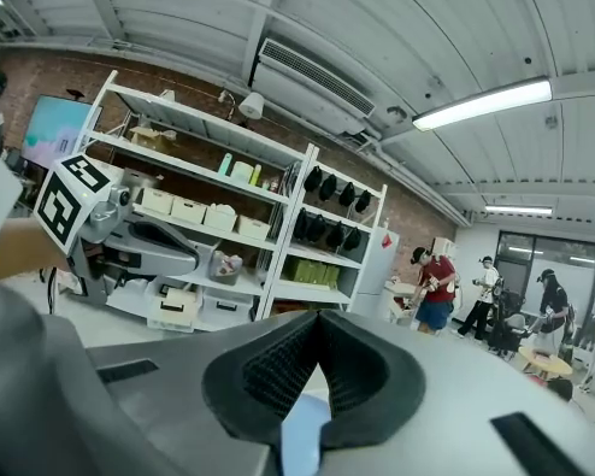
Checking the point at (235, 274) against the point at (252, 213), the farther from the camera turns out to be the point at (252, 213).
The point at (272, 266) appears at a camera distance of 1.65 m.
With the point at (363, 109) set to zero depth, the point at (282, 180) sits at 0.54 m.
The distance from the camera to the point at (211, 327) is 1.53 m.
In camera coordinates, the point at (225, 147) has a depth of 1.92 m.
Measured point to point, the point at (282, 180) and the point at (225, 147) are 0.77 m apart.
The segment joining the point at (363, 109) and the point at (272, 266) has a length of 1.87 m.
